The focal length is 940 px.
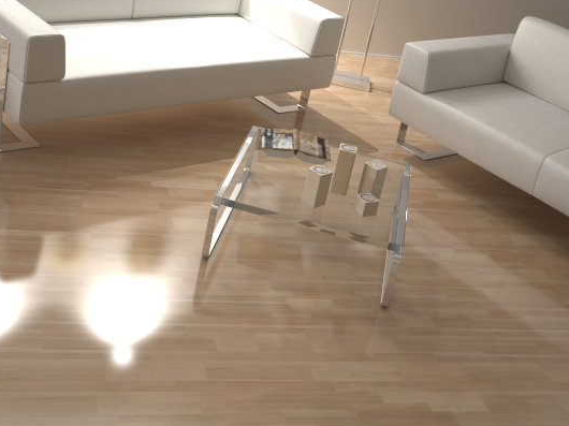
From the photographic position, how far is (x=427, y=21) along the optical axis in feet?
20.2

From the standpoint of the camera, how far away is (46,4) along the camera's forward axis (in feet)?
13.9

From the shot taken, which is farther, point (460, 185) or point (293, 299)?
point (460, 185)

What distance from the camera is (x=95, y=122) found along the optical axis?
14.4 feet

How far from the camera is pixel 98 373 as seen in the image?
2.86 meters

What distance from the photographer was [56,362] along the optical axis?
287cm

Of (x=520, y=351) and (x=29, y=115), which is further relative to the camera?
(x=29, y=115)

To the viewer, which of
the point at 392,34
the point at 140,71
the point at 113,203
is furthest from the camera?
the point at 392,34

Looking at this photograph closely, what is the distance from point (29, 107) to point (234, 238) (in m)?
0.98

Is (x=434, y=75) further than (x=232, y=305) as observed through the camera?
Yes

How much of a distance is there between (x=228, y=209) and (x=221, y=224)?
0.44 feet

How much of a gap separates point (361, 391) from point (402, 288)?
2.23 ft

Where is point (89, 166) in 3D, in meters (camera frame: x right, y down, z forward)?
(-0.83, -0.19, 3.98)

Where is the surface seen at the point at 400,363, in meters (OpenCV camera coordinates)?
(0.38, 0.48, 3.24)

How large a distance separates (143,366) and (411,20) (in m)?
3.83

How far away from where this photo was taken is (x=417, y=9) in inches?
239

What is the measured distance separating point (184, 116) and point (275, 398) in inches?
80.7

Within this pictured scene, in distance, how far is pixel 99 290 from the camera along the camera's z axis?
10.6 ft

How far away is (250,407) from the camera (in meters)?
2.89

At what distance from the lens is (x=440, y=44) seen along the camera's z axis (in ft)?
15.1

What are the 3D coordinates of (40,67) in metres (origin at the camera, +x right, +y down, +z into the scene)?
(-0.98, -0.58, 3.68)

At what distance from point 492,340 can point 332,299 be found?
0.58m

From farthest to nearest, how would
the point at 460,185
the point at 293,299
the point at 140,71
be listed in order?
the point at 460,185 > the point at 140,71 > the point at 293,299
